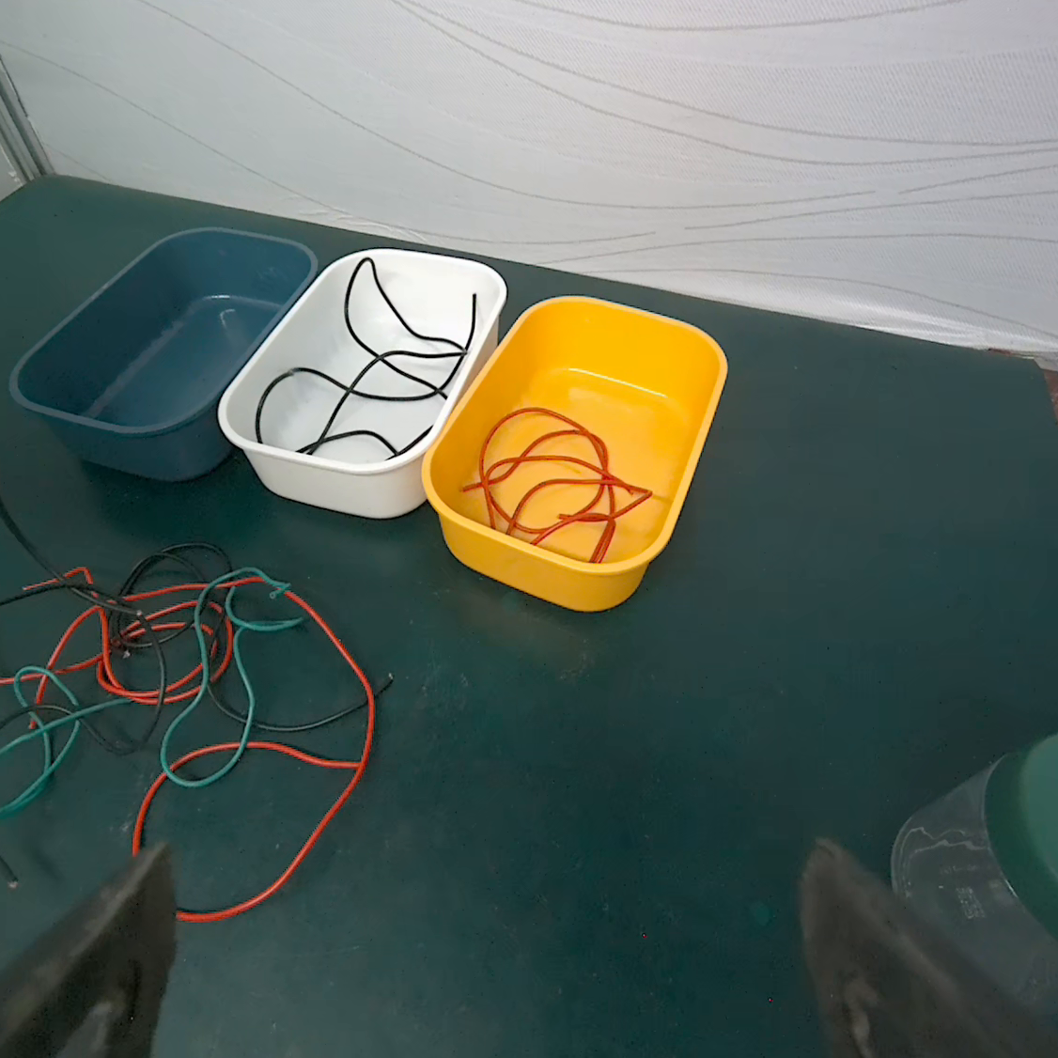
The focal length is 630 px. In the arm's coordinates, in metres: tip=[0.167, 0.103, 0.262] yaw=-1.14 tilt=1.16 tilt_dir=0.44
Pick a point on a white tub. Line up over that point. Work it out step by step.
White tub: pixel (348, 480)
Where the gripper would land: (491, 1016)
Offset right in the image: about -0.091 m
Offset up in the image: about 0.265 m
Image right, in the arm's axes = (cos(yaw), sin(yaw)) = (cos(-1.14), sin(-1.14)) = (0.418, -0.909)
Image up, in the arm's axes = (-sin(yaw), cos(yaw)) = (0.909, 0.418)
Move = offset right * image right + offset up * image up = -0.091 * (0.418, -0.909) + 0.265 * (0.909, 0.418) = (0.203, 0.193) m
Target = tip + move = (0.167, 0.103) + (0.203, 0.193) = (0.370, 0.296) m
Length of the move = sqrt(0.203^2 + 0.193^2) = 0.280 m
Lined up before moving (within 0.02 m)? 0.280 >= 0.02, so no
